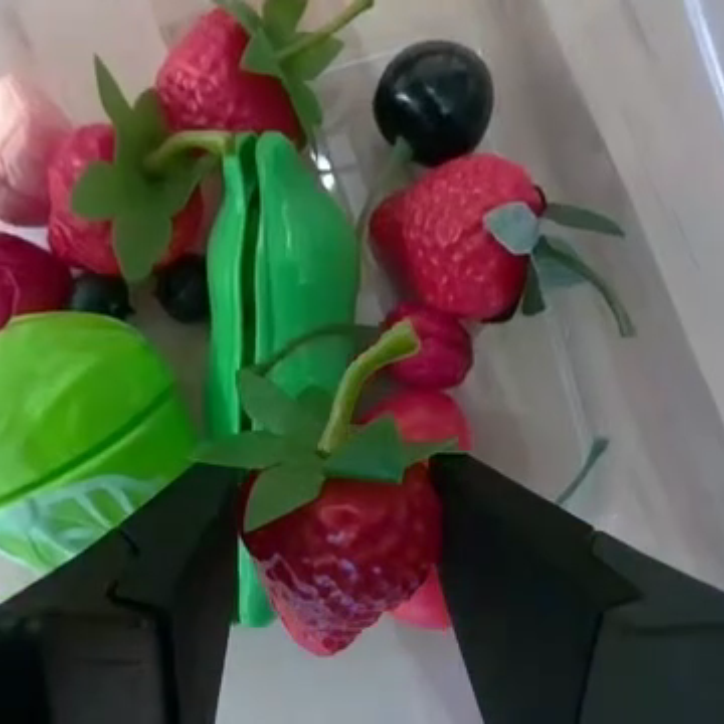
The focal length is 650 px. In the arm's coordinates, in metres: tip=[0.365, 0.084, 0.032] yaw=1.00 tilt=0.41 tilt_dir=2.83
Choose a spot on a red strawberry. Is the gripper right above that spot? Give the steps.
Red strawberry: pixel (330, 554)
Spot straight below the gripper: (346, 481)
Gap right in the picture: about -0.002 m
Gap up in the picture: about -0.007 m
Picture right, in the arm's axes = (cos(yaw), sin(yaw)) = (cos(1.00), sin(1.00)) = (0.540, 0.841)
Picture up, in the arm's axes = (-sin(yaw), cos(yaw)) = (-0.841, 0.540)
Move = gap right * picture right + gap up * picture up = -0.002 * (0.540, 0.841) + (-0.007) * (-0.841, 0.540) = (0.005, -0.005) m
Goal = tip + move = (0.365, 0.084) + (0.005, -0.005) = (0.370, 0.079) m
Distance to move = sqrt(0.005^2 + (-0.005)^2) = 0.007 m
Lined up (within 0.02 m)? 0.007 < 0.02, so yes
